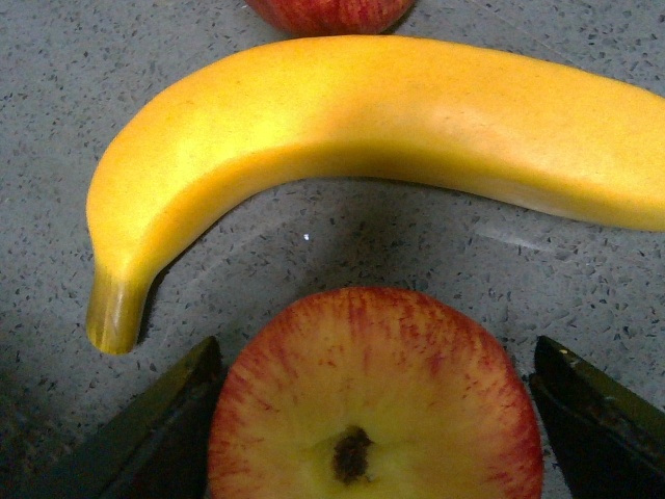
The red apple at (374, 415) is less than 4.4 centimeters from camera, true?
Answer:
No.
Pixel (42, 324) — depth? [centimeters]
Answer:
14.9 centimeters.
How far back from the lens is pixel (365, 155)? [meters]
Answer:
0.116 meters.
